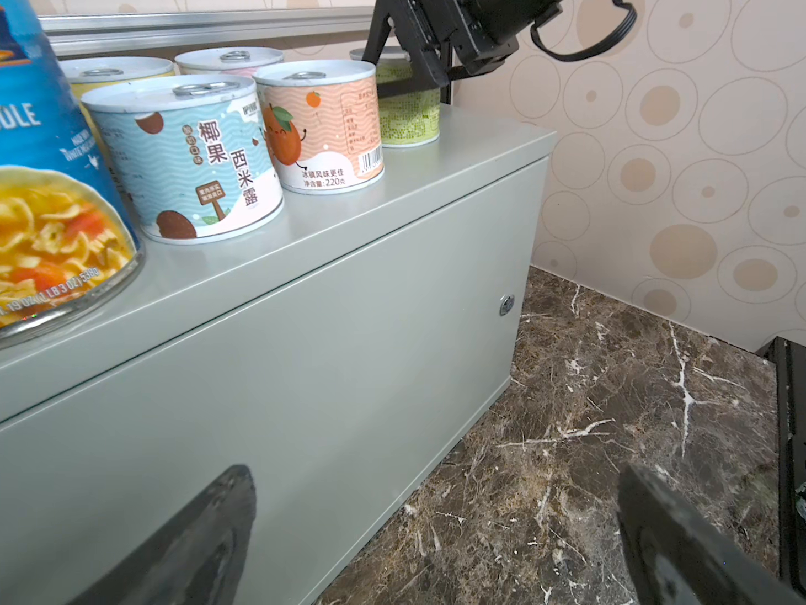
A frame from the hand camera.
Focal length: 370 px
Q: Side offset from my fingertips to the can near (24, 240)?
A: It comes to 13.6 centimetres to the left.
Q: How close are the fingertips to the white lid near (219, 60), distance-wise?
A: Distance is 29.6 centimetres.
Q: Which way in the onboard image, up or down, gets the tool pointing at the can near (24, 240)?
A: Camera frame says up.
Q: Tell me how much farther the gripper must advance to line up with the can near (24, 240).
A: 5.5 centimetres.
